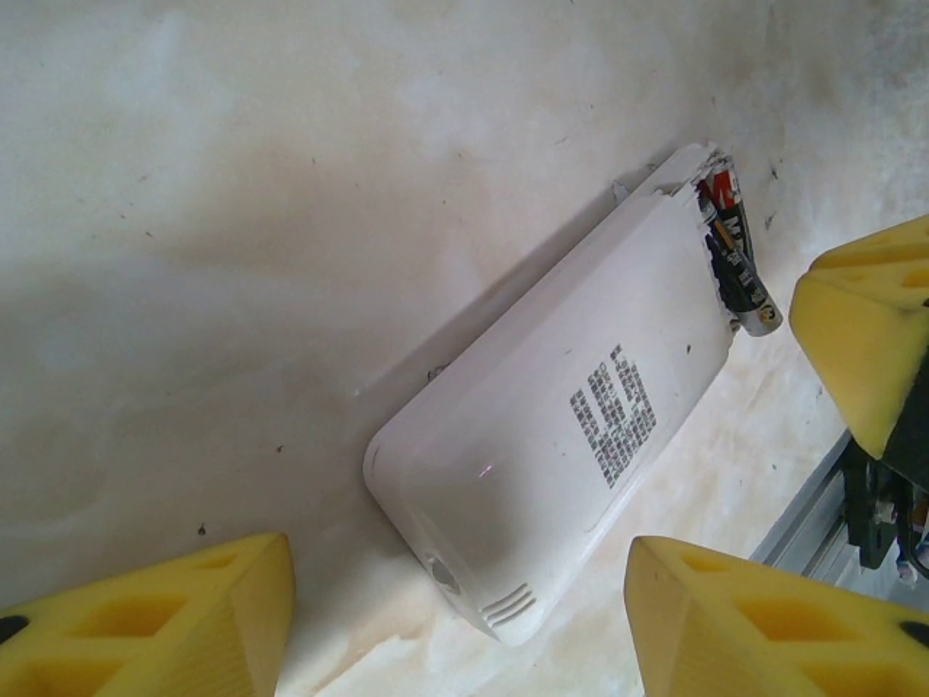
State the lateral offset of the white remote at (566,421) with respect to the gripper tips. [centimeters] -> Right: 2.0 centimeters.
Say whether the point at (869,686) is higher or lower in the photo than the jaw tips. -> Lower.
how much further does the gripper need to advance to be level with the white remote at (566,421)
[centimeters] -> Approximately 2.4 centimeters.
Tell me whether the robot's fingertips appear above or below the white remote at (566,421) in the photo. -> Below.
